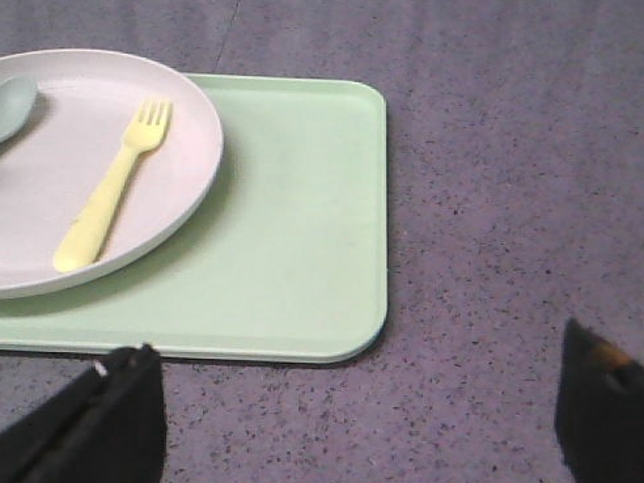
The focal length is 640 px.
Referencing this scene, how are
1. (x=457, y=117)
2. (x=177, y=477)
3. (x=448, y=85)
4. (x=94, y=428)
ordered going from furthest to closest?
(x=448, y=85)
(x=457, y=117)
(x=177, y=477)
(x=94, y=428)

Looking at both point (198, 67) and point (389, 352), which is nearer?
point (389, 352)

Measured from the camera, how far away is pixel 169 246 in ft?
1.273

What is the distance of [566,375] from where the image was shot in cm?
11.1

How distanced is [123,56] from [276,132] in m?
0.135

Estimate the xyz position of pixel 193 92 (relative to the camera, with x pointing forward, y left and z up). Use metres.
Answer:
(0.476, 0.095, 0.110)

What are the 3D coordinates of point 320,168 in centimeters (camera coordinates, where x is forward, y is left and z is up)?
(44.0, 0.1, 5.0)

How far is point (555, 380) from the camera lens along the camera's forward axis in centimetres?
32.1

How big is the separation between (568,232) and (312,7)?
0.361 metres

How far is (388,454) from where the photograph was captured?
29.4cm

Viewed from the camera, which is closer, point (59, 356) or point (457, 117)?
point (59, 356)

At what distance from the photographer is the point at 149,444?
0.367ft

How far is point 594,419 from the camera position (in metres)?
0.100

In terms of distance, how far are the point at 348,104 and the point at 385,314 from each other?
216 mm

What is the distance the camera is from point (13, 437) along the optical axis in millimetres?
85

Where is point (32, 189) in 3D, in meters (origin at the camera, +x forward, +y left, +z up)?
(0.426, 0.188, 0.034)

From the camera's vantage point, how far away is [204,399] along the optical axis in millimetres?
316

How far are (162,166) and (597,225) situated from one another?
0.287 meters

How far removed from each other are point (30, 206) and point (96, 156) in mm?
59

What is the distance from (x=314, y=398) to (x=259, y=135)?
0.221 metres

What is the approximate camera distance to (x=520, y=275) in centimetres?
37.1

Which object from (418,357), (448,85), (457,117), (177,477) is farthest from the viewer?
(448,85)

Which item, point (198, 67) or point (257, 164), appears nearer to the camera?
point (257, 164)
